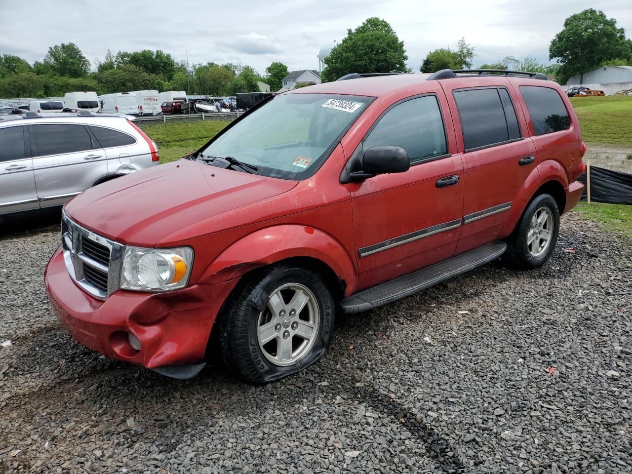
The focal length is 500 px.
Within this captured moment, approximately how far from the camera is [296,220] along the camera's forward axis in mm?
3209

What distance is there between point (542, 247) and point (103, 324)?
4.39 m

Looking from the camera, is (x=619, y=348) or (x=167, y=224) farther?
(x=619, y=348)

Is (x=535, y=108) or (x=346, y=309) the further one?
(x=535, y=108)

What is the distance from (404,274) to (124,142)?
559 centimetres

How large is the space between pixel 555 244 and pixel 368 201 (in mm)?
2921

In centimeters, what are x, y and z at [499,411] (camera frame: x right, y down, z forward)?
(109, 104, 299)

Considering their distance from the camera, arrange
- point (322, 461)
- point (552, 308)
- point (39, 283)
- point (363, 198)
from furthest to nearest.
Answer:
point (39, 283) → point (552, 308) → point (363, 198) → point (322, 461)

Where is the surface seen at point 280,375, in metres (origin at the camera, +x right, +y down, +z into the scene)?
(-0.23, 0.90, 3.25)

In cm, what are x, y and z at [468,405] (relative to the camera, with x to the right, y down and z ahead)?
(93, 103, 306)

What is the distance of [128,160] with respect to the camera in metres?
7.75

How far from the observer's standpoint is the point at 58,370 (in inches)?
138

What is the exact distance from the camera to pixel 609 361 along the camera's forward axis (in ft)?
11.6

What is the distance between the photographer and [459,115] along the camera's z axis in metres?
4.23

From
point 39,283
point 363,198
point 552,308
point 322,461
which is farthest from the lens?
point 39,283

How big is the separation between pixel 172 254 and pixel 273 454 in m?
1.22

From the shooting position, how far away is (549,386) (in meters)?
3.24

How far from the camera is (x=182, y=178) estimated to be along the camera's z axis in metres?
3.62

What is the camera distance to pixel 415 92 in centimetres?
399

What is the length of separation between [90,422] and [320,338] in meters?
1.50

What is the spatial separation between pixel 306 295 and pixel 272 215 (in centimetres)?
61

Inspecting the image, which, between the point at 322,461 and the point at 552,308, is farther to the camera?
the point at 552,308

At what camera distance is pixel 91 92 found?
139 ft
